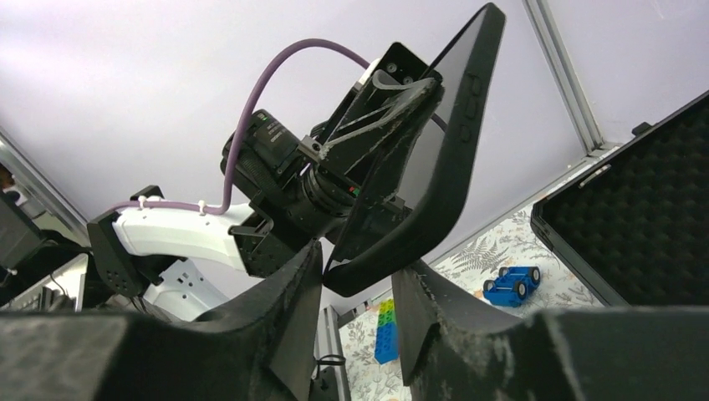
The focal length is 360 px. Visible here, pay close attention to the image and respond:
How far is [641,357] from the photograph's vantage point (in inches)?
1.22

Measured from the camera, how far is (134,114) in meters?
0.701

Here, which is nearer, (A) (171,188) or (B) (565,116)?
(A) (171,188)

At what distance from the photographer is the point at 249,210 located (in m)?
0.380

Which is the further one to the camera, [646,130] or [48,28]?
[48,28]

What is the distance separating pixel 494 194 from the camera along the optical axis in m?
0.856

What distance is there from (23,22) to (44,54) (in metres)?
0.056

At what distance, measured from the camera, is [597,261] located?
0.382m

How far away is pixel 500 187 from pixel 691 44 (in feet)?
1.340

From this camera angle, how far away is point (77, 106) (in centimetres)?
68.2

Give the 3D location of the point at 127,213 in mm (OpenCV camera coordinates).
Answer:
(-272, 10, 424)

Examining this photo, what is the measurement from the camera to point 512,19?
2.464 feet

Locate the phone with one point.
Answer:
[393, 188]

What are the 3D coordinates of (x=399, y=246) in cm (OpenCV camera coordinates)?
(1.2, 1.2, 10.1)

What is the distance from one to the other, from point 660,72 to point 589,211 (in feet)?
1.273

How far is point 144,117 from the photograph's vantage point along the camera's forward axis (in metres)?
0.704

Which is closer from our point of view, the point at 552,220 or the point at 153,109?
the point at 552,220

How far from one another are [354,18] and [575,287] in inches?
24.14
